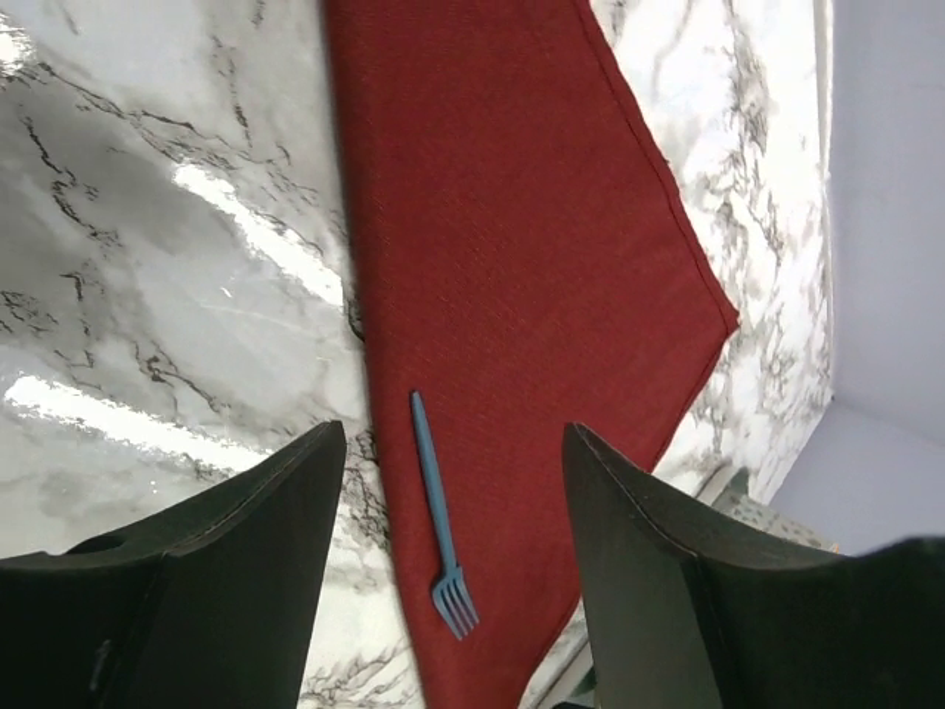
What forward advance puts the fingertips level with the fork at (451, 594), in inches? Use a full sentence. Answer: Along the tool axis, the fork at (451, 594) sits beyond the tool tip by 1.2 in.
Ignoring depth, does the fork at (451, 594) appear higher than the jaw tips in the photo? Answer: No.
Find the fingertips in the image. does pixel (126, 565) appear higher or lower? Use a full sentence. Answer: In the image, pixel (126, 565) appears lower than the fingertips.
